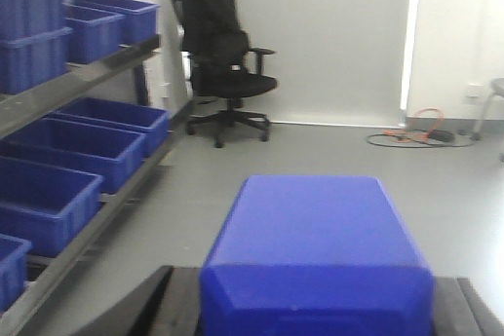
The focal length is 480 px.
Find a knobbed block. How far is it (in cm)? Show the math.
Location: (317, 329)
Edge pixels: (202, 315), (431, 315)
Apparent size = 431 - 202 = 229 px
Actual size ≈ 4.3 cm
Distance = focal length * actual size / apparent size = 480 * 4.3 / 229 = 9.0 cm
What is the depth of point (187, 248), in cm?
204.2
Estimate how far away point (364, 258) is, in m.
0.09
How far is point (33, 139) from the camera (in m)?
2.11
